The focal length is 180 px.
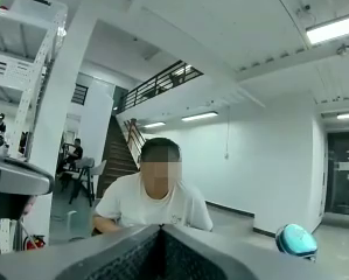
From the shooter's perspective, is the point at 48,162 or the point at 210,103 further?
the point at 210,103

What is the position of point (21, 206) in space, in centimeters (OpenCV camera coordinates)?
(-21.9, 9.8, 19.4)

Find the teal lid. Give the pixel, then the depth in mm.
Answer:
(298, 240), 261 mm

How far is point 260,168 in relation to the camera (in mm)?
3510

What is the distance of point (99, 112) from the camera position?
12.043 ft

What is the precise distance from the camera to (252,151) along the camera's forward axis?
12.255 feet

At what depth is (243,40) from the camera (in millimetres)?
2115

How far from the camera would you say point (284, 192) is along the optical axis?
3.027 m

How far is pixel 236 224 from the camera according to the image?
10.916 ft

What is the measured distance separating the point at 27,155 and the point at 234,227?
352.4 cm

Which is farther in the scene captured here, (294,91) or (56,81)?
(294,91)

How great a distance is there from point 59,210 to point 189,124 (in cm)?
419.4

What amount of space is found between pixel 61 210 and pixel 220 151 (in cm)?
365.6

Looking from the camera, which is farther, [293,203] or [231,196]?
[231,196]

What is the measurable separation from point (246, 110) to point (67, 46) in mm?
3811

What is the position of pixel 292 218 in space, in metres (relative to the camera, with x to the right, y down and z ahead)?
(2.202, 1.457, 2.801)

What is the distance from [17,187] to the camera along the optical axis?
6.36 inches

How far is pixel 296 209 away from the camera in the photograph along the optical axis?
2.781 metres
